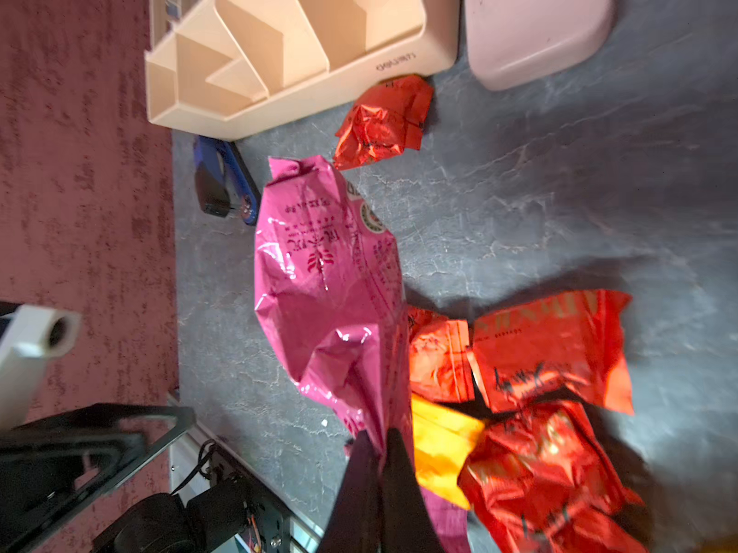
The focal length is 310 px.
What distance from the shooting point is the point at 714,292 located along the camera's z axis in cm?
14.1

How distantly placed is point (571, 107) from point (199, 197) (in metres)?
0.358

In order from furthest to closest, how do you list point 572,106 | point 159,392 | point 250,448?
point 159,392 > point 250,448 > point 572,106

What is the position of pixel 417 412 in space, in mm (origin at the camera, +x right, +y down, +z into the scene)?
(35, 91, 223)

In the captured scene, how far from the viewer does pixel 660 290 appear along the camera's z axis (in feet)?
0.503

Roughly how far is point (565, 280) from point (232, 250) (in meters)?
0.403

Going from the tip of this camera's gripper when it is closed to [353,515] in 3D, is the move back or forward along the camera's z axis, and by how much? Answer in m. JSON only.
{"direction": "back", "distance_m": 0.033}

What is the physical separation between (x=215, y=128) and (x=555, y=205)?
36.2 centimetres

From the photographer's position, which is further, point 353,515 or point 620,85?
point 620,85

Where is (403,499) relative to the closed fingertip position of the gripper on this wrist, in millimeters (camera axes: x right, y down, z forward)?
(4, -5, -29)

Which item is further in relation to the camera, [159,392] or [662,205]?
[159,392]

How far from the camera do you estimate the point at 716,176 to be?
0.453 ft

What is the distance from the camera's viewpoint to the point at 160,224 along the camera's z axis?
61.1cm

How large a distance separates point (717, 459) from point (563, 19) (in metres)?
0.211

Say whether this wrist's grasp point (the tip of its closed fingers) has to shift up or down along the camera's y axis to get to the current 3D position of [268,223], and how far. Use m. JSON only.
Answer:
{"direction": "up", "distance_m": 0.065}

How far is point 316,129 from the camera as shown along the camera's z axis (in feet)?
1.025

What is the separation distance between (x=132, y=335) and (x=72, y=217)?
0.210 meters

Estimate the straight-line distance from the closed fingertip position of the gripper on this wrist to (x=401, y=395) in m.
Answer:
0.017

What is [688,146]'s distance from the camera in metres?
0.143

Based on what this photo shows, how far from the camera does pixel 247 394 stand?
43.1 cm

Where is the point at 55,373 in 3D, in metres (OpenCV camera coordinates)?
(-0.507, 0.147, 0.516)

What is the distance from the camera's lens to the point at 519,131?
19.1 centimetres

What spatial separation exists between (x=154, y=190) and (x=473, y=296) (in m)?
0.636

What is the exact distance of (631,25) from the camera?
0.503 feet

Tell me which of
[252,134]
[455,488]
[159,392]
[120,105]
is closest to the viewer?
[455,488]

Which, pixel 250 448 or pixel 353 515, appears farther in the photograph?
pixel 250 448

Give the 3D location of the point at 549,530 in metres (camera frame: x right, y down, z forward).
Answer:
(0.091, 0.120, 0.156)
